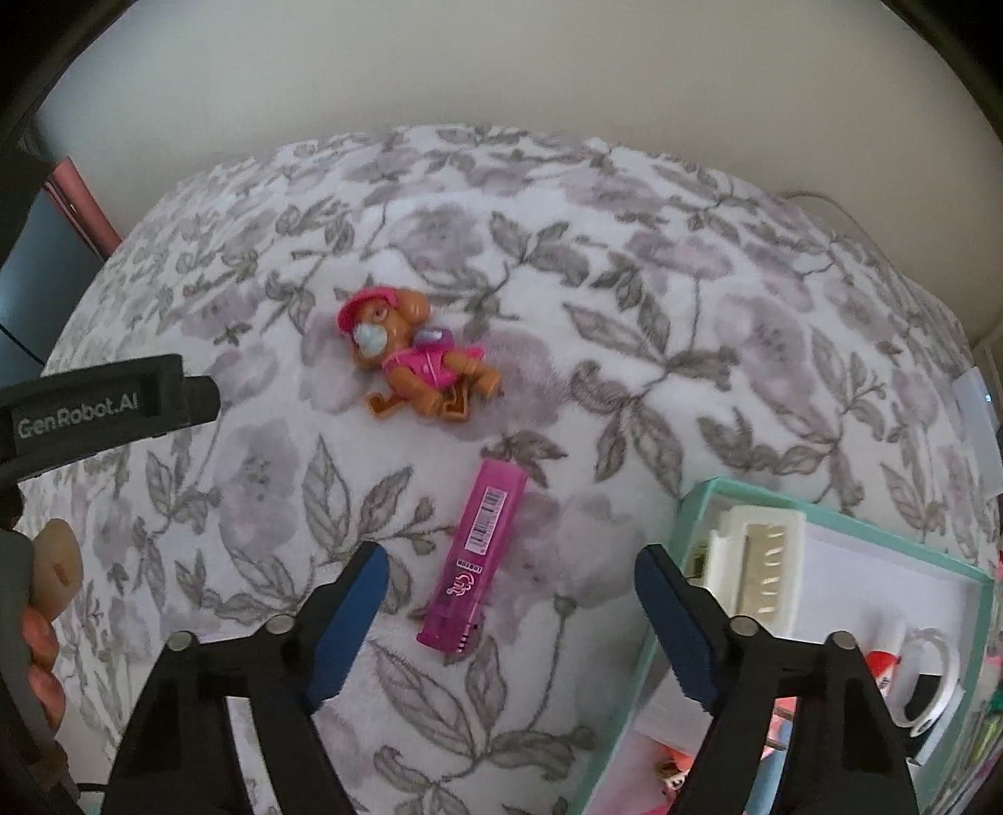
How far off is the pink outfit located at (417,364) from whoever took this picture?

16.1 cm

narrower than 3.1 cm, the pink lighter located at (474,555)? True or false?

True

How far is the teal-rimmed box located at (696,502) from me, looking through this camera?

12.8 cm

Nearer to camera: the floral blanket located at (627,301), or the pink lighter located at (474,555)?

The pink lighter

